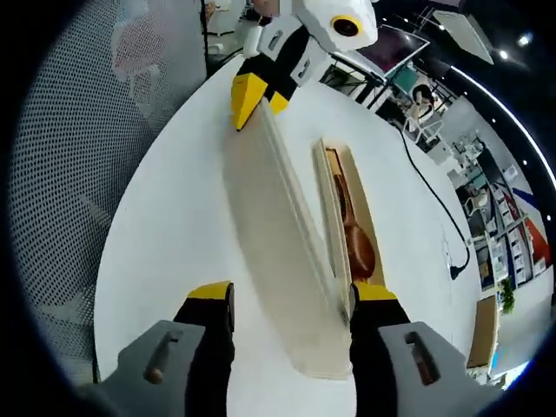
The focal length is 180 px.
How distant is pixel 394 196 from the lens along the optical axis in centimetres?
29.7

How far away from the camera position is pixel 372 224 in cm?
19.3

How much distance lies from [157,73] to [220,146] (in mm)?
143

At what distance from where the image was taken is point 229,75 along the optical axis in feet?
0.951

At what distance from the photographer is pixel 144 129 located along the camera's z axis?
0.156 meters

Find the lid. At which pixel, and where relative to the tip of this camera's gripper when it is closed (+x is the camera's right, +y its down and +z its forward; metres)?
[278, 234], offset (-0.017, -0.036, -0.011)

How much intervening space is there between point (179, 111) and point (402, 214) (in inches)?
15.22

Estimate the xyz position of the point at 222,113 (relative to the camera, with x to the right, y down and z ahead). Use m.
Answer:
(-0.090, -0.124, 0.221)

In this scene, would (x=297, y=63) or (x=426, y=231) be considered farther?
(x=426, y=231)

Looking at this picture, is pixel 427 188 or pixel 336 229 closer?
pixel 336 229

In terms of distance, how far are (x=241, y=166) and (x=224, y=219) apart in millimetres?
48

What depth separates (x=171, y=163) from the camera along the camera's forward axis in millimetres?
154

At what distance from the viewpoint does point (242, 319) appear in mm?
116

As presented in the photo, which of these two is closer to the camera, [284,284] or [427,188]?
[284,284]

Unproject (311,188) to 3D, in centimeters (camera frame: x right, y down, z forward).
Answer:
(2.7, -1.8, 21.3)

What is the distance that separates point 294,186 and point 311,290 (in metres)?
0.064

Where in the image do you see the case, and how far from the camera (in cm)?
(332, 192), 19.8 cm

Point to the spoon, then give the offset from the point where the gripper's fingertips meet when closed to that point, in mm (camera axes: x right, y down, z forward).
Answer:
(357, 248), offset (55, -12, 37)

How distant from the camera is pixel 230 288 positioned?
94mm

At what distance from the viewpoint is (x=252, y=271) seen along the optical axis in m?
0.137
